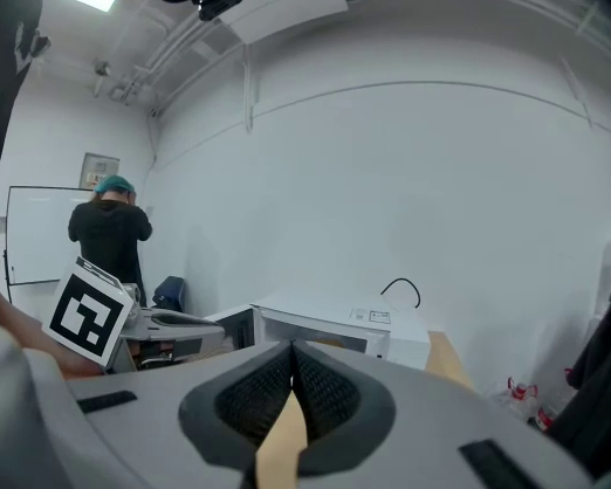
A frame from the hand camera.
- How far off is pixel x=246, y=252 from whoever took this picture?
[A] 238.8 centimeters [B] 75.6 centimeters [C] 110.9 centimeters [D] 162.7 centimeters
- [C]
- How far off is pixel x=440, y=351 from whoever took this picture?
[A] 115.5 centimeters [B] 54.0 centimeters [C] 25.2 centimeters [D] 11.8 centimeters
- [B]
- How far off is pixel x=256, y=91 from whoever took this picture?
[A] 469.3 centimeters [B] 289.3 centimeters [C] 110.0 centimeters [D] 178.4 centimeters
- [C]
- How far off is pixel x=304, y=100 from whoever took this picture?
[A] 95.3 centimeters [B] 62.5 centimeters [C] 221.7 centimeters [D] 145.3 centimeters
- [A]
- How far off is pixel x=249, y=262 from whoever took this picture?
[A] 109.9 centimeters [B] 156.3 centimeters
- [A]
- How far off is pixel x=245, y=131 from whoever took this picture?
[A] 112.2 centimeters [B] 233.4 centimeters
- [A]
